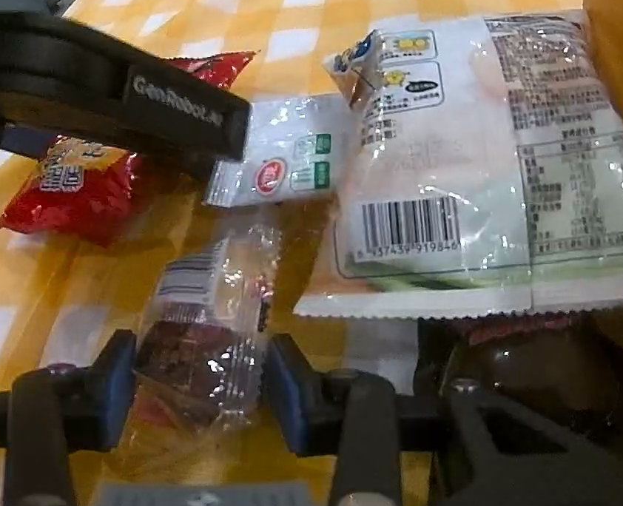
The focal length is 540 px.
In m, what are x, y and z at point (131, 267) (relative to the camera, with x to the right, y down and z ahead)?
(-0.069, 0.006, 0.205)

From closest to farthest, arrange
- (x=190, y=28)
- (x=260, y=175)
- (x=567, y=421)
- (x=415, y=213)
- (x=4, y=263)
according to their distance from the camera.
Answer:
(x=567, y=421)
(x=415, y=213)
(x=260, y=175)
(x=4, y=263)
(x=190, y=28)

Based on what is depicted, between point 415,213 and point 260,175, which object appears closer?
point 415,213

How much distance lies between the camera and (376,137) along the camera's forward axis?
150 mm

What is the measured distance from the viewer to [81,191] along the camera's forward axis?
19.3 cm

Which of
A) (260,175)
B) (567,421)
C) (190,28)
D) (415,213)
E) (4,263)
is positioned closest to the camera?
(567,421)

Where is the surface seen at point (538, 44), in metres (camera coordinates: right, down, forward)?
(0.068, -0.058, 0.143)

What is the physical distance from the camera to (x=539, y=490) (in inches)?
2.44

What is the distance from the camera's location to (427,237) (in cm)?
13.9

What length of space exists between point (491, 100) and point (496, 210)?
2.9 centimetres

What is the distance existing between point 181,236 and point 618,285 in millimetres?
154

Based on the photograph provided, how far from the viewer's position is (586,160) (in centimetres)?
12.6

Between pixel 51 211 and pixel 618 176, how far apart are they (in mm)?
193

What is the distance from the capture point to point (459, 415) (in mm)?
84

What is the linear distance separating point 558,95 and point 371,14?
18.9 cm

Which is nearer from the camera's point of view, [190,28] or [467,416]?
[467,416]

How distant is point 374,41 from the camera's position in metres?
0.17

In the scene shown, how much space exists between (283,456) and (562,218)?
3.86 inches

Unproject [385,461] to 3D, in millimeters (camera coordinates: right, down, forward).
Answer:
(11, 28, 72)

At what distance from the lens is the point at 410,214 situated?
0.463 ft

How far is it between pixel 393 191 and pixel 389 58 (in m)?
0.04

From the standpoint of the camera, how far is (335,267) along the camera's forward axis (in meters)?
0.15

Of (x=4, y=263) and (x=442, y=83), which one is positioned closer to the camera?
(x=442, y=83)
